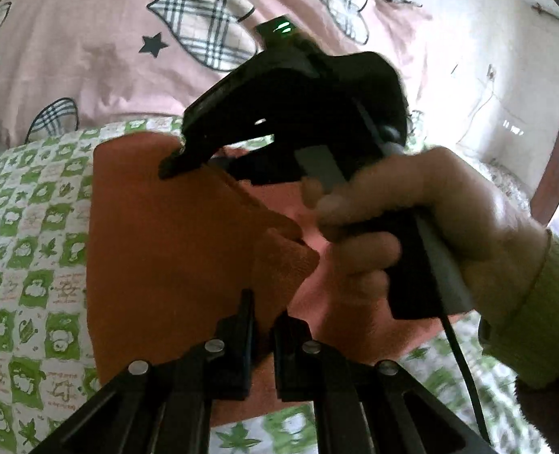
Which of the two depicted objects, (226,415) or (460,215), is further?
(226,415)

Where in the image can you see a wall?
(491,42)

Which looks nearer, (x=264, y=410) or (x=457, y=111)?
(x=264, y=410)

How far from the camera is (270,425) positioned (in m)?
0.131

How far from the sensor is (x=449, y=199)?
0.080 metres

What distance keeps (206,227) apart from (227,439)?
14.2cm

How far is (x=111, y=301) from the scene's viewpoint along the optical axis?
0.118 meters

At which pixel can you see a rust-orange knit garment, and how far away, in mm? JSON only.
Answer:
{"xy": [163, 245], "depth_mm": 144}

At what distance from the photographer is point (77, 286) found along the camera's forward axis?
0.166 m

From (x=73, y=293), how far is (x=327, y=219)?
21.7 centimetres

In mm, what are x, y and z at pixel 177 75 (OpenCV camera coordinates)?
(-165, -254, 335)

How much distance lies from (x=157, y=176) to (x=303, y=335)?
0.537 feet

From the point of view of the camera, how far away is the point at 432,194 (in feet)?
0.276

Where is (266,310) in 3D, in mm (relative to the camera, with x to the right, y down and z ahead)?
(-5, 35, 100)

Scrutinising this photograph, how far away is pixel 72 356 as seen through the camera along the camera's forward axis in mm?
121

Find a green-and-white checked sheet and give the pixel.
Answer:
(17, 269)

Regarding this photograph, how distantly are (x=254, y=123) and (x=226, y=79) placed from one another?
0.030 meters

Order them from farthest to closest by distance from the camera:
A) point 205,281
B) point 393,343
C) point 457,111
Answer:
point 457,111
point 393,343
point 205,281

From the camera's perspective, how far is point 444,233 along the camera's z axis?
8.7 cm

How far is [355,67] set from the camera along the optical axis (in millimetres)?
94
